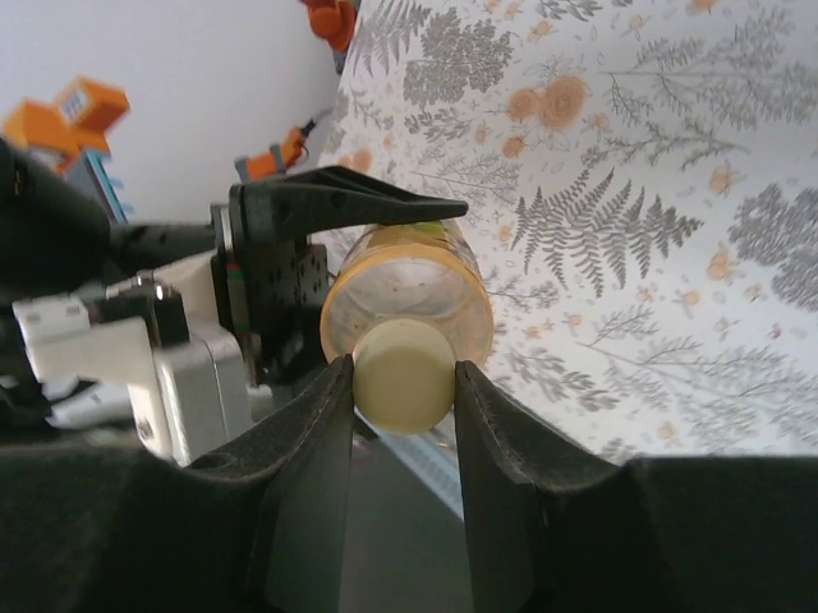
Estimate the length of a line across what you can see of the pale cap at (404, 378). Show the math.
True span ≈ 3.3 cm
Edges: (404, 318), (404, 434)
Span in the image = 434 - 318 = 116 px
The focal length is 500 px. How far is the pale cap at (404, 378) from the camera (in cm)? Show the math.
Distance from the camera = focal length · true span / span in the image = 500 · 3.3 / 116 = 14.2 cm
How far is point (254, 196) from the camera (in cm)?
18.7
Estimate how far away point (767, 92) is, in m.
0.321
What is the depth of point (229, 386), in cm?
15.9
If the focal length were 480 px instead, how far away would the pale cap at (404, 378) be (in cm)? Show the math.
Distance from the camera = focal length · true span / span in the image = 480 · 3.3 / 116 = 13.7 cm
